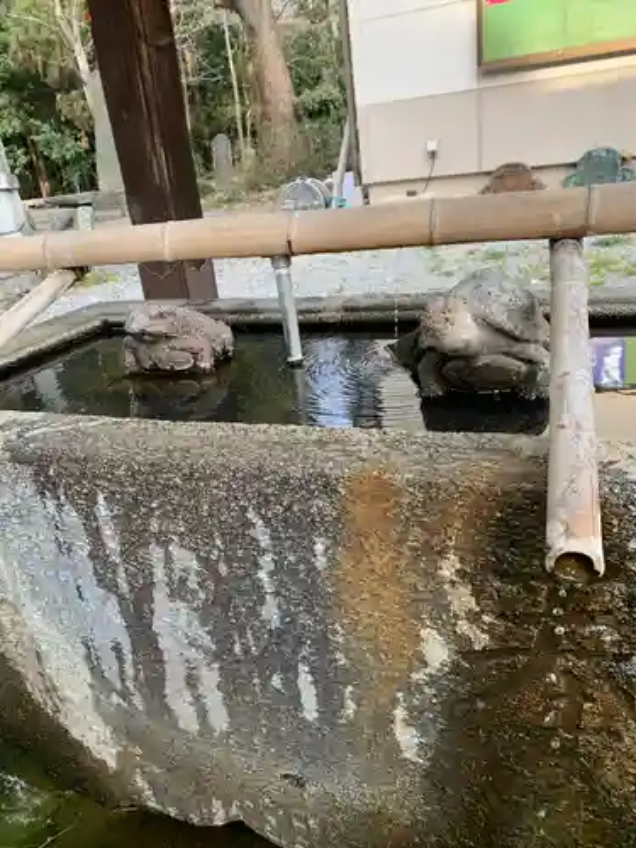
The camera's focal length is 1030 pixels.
The 3D distance between the point at (351, 307) and the stone frog statue at pixel (479, 340) comes to 0.70m.
Between the point at (253, 557) and the point at (348, 711), the distance is 0.27m.
Depth comparison of the stone frog statue at pixel (479, 340) and the point at (351, 307): the farther is the point at (351, 307).
Along the camera's viewing axis, the point at (348, 711) is 1.50m out.
The point at (606, 219) appears at a camera distance of 1.66m.
Judging by eye, the point at (253, 557) is 1.44m from the camera.
